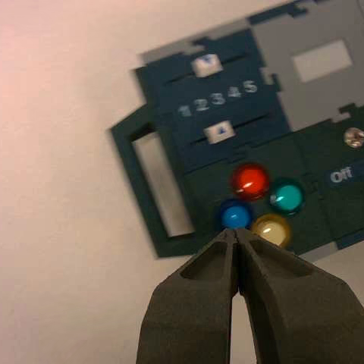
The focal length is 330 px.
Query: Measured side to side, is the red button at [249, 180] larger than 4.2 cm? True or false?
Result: False.
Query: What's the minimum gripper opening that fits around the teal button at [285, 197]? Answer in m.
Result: 0.028 m or so.
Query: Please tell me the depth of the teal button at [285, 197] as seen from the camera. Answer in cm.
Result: Depth: 27.1 cm.
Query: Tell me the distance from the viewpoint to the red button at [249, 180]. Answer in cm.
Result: Estimated at 26.9 cm.
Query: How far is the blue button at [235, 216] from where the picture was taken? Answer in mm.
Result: Somewhere near 268 mm.
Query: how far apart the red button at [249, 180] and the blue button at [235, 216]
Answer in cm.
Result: 3.2 cm or so.
